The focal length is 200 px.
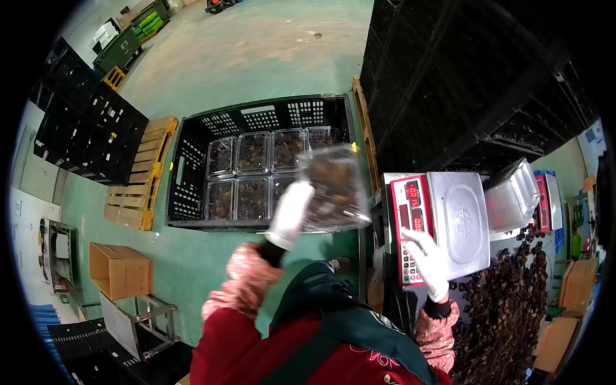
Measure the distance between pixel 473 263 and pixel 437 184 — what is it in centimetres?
25.3

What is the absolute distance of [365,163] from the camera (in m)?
1.370

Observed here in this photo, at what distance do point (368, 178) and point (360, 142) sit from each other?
310mm

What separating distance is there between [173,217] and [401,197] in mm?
700

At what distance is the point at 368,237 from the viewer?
1.100 metres

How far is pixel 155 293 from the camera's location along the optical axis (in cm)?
127.1

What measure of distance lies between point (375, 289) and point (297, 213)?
87.7cm

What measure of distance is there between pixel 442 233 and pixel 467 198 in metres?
0.142

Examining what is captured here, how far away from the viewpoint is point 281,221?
362mm

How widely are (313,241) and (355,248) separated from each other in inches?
11.10

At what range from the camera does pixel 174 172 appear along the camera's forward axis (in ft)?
1.725

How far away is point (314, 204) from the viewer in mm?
393

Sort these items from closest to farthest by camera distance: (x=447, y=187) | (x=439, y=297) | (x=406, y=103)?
(x=439, y=297) < (x=447, y=187) < (x=406, y=103)

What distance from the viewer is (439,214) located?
16.47 inches

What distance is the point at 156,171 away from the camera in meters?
1.412

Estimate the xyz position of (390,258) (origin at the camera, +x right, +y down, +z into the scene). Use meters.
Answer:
(0.229, 0.164, 0.519)

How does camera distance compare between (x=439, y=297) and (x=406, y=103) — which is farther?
(x=406, y=103)

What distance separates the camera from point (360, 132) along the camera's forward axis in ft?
4.761

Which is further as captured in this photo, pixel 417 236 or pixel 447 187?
pixel 447 187

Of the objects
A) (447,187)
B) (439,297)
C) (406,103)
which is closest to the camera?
(439,297)

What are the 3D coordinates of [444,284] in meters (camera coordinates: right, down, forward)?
(0.250, 0.157, 0.284)

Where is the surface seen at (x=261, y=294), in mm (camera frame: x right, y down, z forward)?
(-98, 182, 344)
